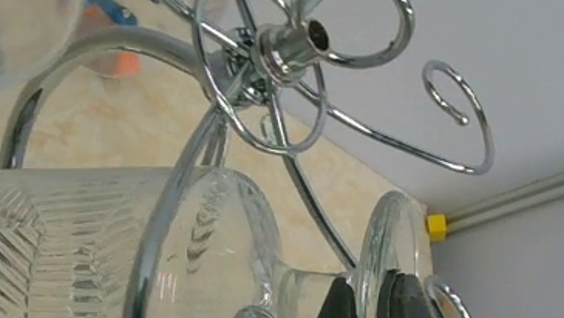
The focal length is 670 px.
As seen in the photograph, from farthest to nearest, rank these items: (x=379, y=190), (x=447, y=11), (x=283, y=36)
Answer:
(x=379, y=190)
(x=447, y=11)
(x=283, y=36)

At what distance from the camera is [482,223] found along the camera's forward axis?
98.7 cm

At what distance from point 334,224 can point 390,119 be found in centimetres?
14.5

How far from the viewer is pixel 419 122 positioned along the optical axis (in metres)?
0.813

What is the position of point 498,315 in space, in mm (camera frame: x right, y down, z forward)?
(311, 225, 914)

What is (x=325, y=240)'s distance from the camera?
752 mm

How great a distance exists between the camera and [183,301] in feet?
0.486

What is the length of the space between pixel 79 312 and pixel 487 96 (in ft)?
2.262

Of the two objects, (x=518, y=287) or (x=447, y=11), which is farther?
(x=518, y=287)

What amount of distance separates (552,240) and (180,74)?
1.856ft

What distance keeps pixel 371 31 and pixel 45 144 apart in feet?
1.078

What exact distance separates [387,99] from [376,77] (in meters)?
0.042

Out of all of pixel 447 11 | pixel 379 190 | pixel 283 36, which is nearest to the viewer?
pixel 283 36

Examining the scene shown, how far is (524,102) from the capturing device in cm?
77.1

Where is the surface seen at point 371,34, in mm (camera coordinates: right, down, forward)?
(94, -126, 685)

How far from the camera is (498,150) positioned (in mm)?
859

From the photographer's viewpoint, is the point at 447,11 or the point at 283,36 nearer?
the point at 283,36

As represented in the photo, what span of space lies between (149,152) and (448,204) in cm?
53.0

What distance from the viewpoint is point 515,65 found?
2.354 ft

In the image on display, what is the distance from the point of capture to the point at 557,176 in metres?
0.907

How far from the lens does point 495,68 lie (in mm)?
722

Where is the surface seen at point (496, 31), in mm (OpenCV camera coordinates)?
(223, -132, 675)

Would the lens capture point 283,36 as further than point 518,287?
No
